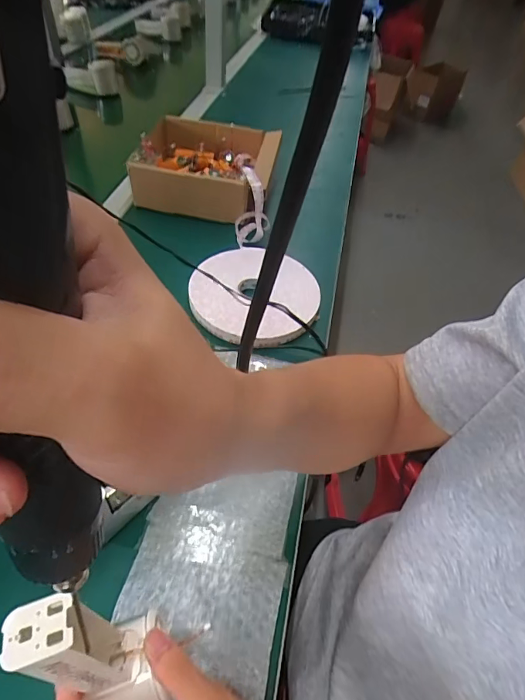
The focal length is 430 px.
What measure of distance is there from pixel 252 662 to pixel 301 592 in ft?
0.652

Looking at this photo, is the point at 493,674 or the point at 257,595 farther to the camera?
the point at 257,595

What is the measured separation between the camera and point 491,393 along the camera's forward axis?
0.268 meters

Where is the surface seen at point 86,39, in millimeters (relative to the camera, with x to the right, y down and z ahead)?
(-525, -922, 1281)

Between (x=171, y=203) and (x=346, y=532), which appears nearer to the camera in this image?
(x=346, y=532)

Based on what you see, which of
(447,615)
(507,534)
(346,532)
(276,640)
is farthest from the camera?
(346,532)

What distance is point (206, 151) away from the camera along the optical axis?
2.492ft

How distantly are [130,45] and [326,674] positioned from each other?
1518 mm

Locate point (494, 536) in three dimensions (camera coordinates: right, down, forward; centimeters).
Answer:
(13.8, 11.1, 25.6)

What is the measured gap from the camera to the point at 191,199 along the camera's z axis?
66.3 cm

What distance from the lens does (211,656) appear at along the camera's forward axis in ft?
1.063

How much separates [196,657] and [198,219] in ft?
1.882

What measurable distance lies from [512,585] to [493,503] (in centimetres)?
4.2

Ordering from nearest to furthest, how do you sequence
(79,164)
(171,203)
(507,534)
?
(507,534) → (171,203) → (79,164)

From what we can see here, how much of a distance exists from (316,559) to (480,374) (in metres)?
0.360

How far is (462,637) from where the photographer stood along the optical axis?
27.3 centimetres

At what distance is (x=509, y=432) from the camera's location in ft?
0.852

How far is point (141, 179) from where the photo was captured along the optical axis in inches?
26.40

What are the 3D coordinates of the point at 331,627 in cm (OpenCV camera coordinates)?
(7.3, 29.5, 45.7)

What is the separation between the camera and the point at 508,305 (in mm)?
280

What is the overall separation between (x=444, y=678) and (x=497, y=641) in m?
0.085

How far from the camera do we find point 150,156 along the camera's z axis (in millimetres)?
679

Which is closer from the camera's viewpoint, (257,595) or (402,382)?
(402,382)
